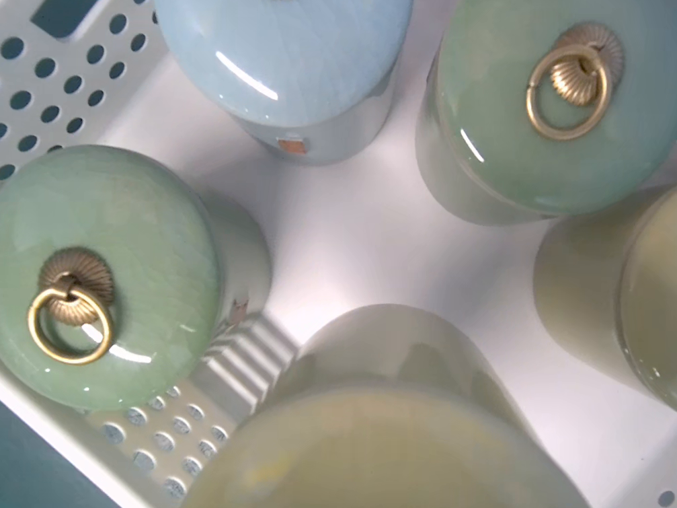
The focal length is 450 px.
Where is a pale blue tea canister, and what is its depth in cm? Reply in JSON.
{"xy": [281, 1], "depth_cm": 13.1}
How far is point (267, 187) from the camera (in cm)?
22.4
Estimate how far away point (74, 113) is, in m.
0.187
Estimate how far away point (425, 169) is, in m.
0.208
